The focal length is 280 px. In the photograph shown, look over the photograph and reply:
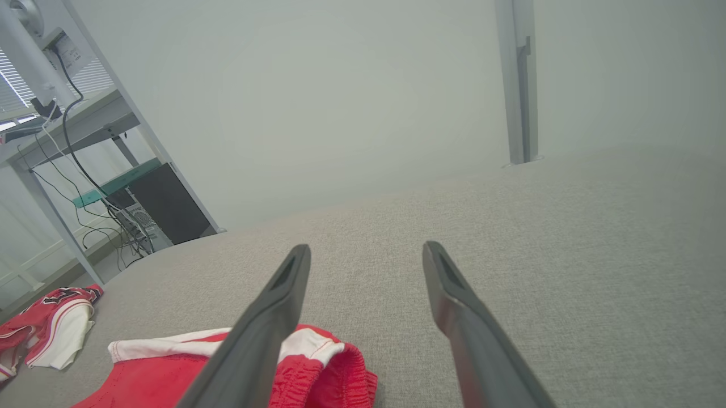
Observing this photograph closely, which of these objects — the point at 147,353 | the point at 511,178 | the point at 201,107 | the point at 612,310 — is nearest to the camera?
the point at 612,310

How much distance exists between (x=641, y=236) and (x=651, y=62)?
0.584m

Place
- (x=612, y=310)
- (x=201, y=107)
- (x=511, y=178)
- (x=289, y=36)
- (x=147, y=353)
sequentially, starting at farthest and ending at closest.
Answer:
(x=201, y=107)
(x=289, y=36)
(x=511, y=178)
(x=147, y=353)
(x=612, y=310)

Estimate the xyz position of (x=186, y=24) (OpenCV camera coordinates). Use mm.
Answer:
(-427, -499, 658)

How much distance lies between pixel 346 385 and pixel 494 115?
0.682 metres

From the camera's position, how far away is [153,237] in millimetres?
1551

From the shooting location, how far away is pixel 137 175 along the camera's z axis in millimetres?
1442

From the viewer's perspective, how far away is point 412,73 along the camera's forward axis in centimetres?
63.6

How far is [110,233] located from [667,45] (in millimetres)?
2982

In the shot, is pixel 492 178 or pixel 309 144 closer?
pixel 492 178

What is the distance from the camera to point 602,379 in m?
0.161

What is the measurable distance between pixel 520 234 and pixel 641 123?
621mm

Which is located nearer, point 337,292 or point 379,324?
point 379,324

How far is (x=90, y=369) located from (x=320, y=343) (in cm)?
34.5

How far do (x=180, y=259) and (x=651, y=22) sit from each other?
1026 mm

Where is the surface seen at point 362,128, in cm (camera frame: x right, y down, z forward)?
(-0.2, -26.1, 72.6)

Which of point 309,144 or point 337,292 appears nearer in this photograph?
point 337,292

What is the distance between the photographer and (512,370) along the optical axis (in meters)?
0.060

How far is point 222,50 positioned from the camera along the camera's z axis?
0.679m

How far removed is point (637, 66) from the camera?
547 mm

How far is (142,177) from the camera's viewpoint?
58.72 inches

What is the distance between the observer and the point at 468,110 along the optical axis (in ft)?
2.158

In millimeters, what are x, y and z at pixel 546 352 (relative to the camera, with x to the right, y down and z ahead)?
(121, 82, 182)
